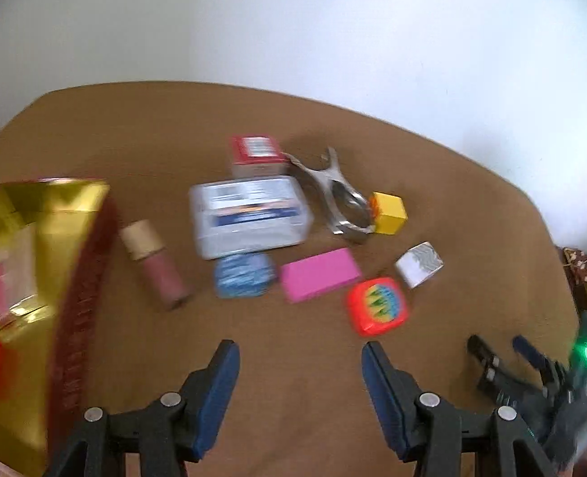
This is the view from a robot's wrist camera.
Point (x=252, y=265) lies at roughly 9.3 inches from the camera.
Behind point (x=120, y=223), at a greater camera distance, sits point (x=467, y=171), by 9.3 inches.
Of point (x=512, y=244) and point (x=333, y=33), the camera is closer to point (x=333, y=33).
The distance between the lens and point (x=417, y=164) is 17.3 inches.
